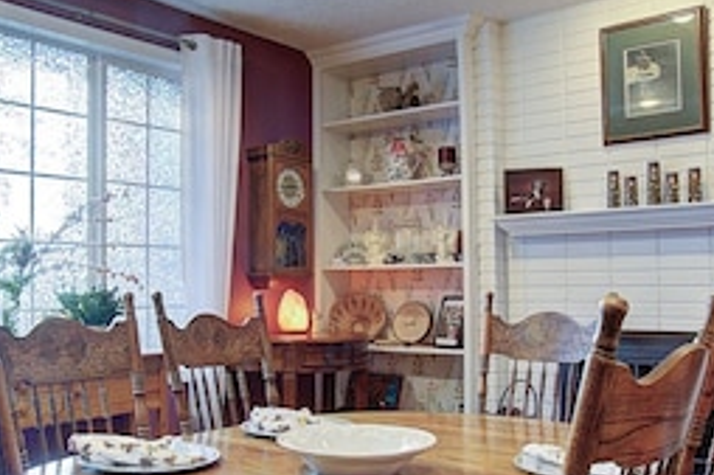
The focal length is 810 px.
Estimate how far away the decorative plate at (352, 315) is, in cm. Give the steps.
Opposite edges: (326, 316), (388, 315)
Actual size ≈ 34.8 cm
Size in pixels = √((388 − 326)² + (316 − 315)²) = 62 px
Depth = focal length × actual size ÷ size in pixels = 810 × 34.8 ÷ 62 = 454.6 cm
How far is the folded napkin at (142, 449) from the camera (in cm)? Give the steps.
Opposite edges: (69, 447), (200, 454)
Actual size ≈ 29.0 cm
Size in pixels = √((200 − 69)² + (454 − 447)²) = 131 px
Depth = focal length × actual size ÷ size in pixels = 810 × 29.0 ÷ 131 = 179.3 cm
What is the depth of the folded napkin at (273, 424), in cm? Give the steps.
Opposite edges: (248, 417), (312, 421)
Actual size ≈ 17.3 cm
Size in pixels = √((312 − 248)² + (421 − 417)²) = 64 px
Depth = focal length × actual size ÷ size in pixels = 810 × 17.3 ÷ 64 = 219.0 cm
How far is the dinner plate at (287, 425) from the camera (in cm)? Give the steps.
Opposite edges: (243, 422), (351, 422)
Actual size ≈ 28.4 cm
Size in pixels = 351 − 243 = 108 px
Depth = focal length × actual size ÷ size in pixels = 810 × 28.4 ÷ 108 = 213.0 cm
